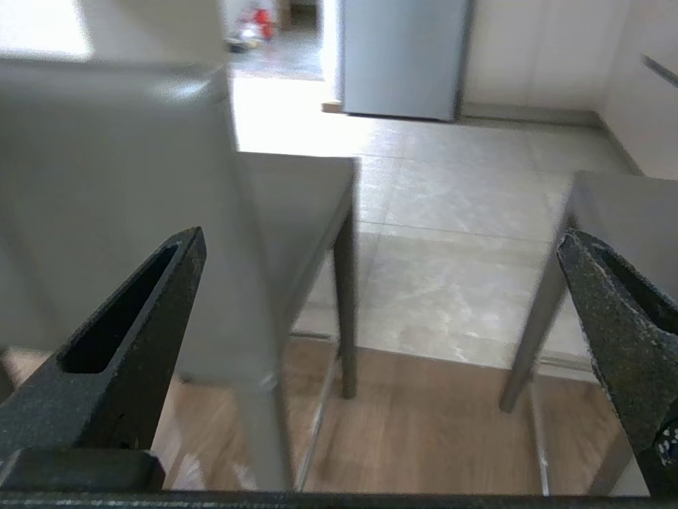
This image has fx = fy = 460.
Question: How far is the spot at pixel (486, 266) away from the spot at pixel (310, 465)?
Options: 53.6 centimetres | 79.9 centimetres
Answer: 79.9 centimetres

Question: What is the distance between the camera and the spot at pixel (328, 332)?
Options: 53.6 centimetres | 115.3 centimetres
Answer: 115.3 centimetres

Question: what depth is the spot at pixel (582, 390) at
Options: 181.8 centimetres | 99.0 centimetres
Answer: 99.0 centimetres

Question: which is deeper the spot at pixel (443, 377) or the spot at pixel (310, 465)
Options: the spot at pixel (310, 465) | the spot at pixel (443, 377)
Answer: the spot at pixel (443, 377)

